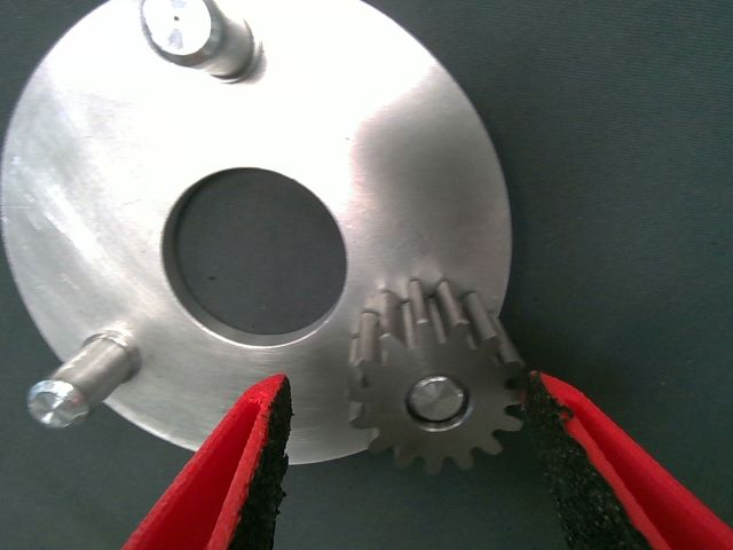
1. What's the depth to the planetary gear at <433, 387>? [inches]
3.9 in.
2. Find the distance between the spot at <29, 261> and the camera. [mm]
119 mm, roughly.
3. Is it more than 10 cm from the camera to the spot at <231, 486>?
No.
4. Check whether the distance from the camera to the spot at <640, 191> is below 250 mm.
Yes.
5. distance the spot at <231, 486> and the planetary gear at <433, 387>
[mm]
Approximately 49 mm.
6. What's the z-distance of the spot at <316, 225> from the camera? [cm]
Roughly 11.9 cm.
